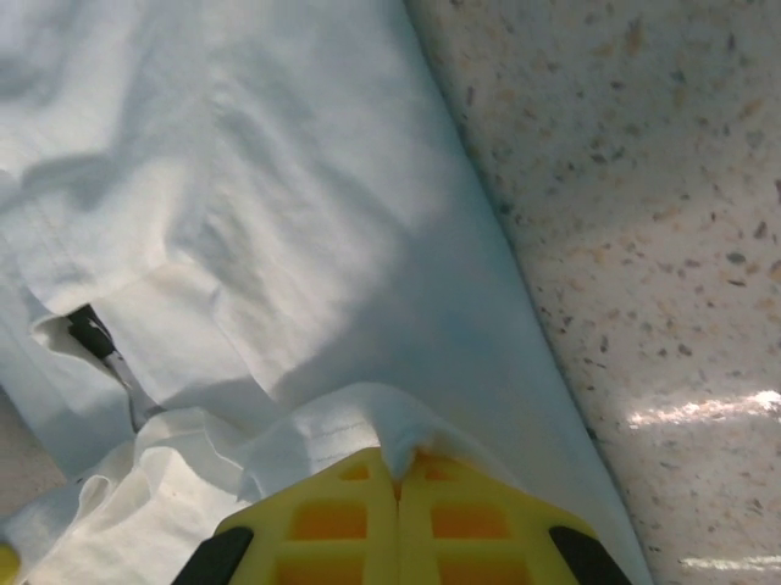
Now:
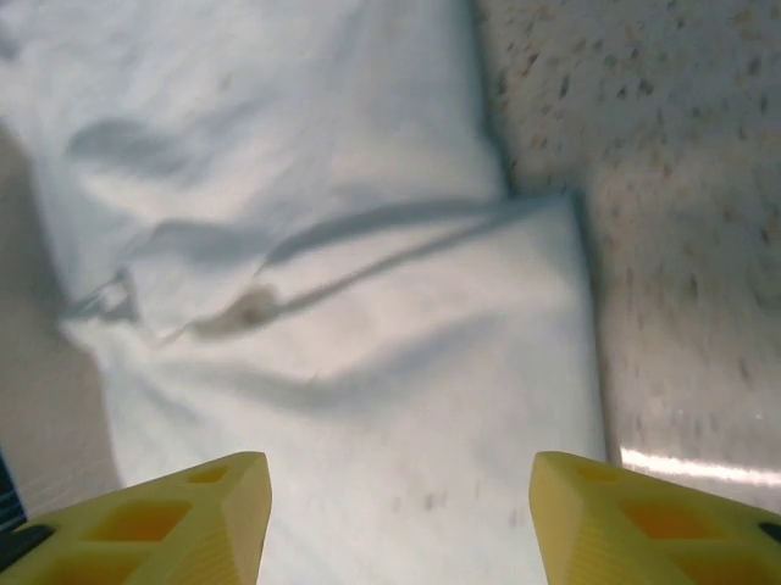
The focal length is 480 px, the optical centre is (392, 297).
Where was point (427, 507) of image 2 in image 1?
out of view
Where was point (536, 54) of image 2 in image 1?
[571, 317]
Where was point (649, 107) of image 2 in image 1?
[691, 366]
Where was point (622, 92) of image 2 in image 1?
[663, 353]
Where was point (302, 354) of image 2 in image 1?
hidden
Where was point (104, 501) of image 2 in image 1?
on the gripper
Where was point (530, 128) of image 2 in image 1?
[574, 375]
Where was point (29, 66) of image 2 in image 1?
out of view
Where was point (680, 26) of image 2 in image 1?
[710, 306]
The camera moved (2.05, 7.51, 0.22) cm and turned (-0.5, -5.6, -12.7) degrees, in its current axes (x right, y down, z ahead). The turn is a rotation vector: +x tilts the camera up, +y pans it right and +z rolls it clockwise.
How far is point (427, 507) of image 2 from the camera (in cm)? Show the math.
Match in image 1: out of view, so can't triangulate
Depth by eye ≈ 17.9 cm
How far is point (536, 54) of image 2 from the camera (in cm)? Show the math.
Match in image 1: (571, 317)
Lens distortion: small
Corrected for the turn = (571, 317) rotated by (0.5, 5.6, 12.7) degrees = (617, 359)
Parallax in y = 359 - 54 = 305 px
Pixels from centre = 359 - 297 = 62 px
Depth = (focal length * move down - pixels from centre * move ahead) / parallax = (480 * 7.51 - 62 * 0.22) / 305 = (3604.8 - 13.64) / 305 = 3591.16 / 305 = 11.8 cm
